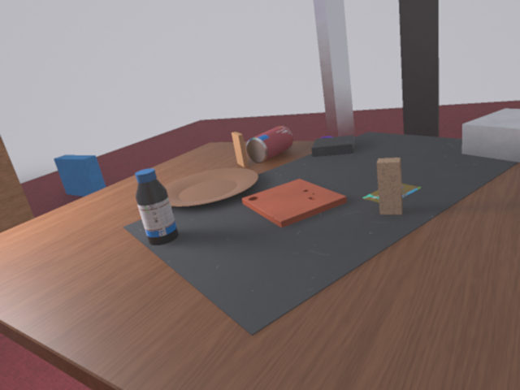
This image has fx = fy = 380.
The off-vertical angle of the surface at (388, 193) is 0 degrees.
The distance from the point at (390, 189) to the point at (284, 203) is 0.177 m.
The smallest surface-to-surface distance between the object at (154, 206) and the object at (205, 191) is 0.072 m.
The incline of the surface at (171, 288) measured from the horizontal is 0 degrees.
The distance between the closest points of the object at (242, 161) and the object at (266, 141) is 0.011 m.
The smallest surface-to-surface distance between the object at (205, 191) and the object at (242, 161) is 0.050 m.
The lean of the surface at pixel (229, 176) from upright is 76 degrees.
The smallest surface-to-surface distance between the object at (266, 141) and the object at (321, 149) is 0.060 m.
